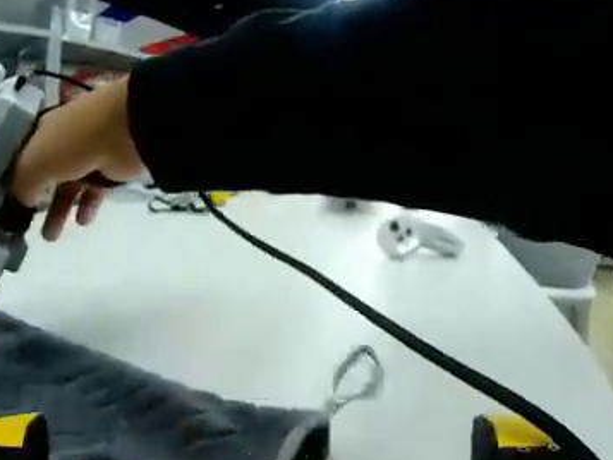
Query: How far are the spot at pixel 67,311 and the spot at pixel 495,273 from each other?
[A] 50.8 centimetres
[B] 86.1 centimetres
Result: A
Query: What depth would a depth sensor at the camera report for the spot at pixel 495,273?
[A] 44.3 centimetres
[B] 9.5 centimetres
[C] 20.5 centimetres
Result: A
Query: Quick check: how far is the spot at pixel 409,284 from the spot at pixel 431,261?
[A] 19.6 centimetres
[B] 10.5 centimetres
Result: B
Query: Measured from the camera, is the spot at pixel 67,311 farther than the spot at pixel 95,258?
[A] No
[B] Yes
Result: A
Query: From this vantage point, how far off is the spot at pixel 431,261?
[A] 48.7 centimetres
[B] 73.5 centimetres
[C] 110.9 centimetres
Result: A
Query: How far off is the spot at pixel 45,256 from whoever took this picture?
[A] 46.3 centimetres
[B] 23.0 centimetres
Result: A
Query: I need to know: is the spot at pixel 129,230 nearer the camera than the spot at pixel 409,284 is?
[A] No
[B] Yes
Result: A
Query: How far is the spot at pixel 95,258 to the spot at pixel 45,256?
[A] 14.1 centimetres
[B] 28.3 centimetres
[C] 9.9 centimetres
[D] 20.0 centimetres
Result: C
